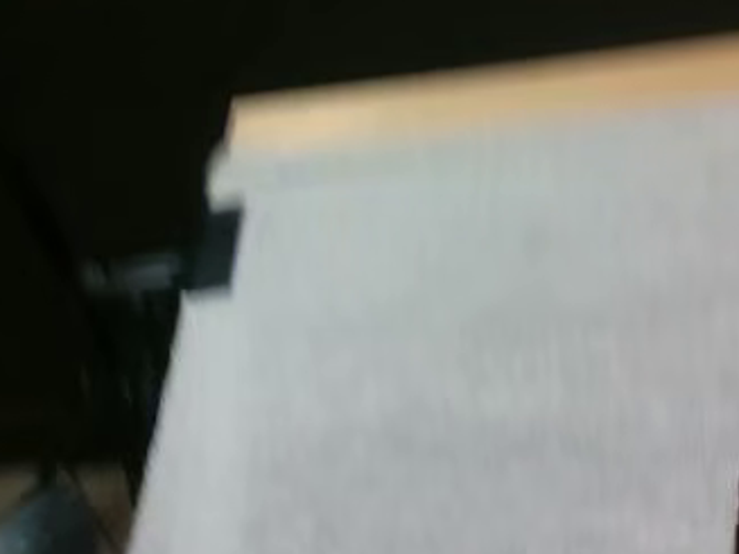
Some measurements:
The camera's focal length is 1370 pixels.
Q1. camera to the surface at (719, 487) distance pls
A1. The depth is 564 mm.

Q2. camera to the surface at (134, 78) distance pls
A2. The depth is 1161 mm.

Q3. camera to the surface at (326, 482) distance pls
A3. The depth is 608 mm.

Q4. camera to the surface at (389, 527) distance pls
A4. The depth is 585 mm.

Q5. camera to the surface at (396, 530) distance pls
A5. The depth is 585 mm.

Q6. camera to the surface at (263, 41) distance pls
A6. The depth is 1119 mm.

